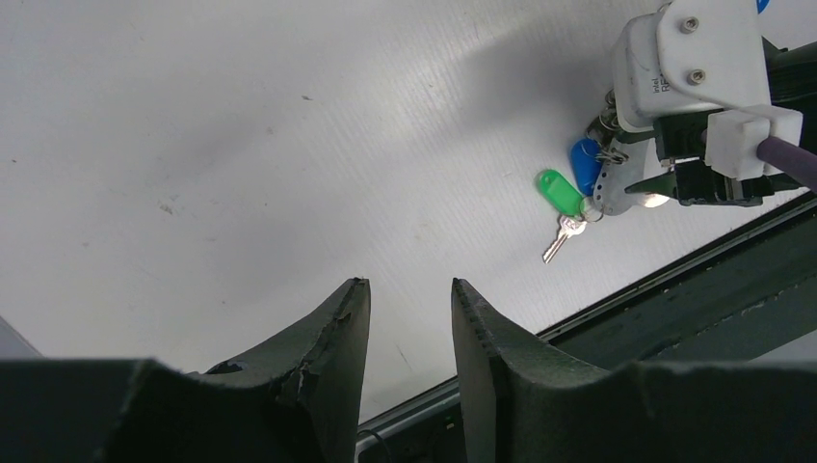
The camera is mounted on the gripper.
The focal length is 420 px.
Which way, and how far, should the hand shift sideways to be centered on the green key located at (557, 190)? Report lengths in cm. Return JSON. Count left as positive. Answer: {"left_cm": -11.5}
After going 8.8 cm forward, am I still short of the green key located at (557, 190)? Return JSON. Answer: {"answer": true}
